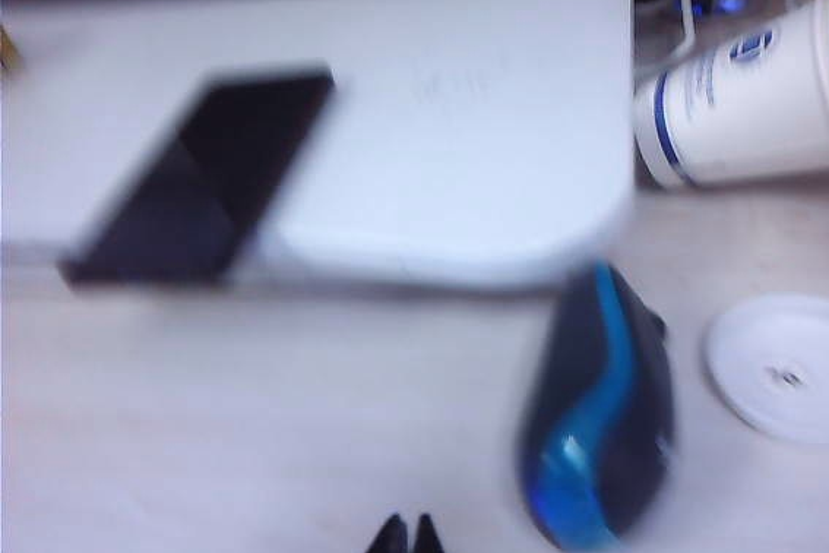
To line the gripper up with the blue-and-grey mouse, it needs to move 4 cm to the right.
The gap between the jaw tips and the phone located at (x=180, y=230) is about 22 cm.
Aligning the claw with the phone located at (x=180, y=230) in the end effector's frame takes 12 cm to the left and 5 cm down.
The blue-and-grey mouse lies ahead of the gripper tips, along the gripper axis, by 7 cm.
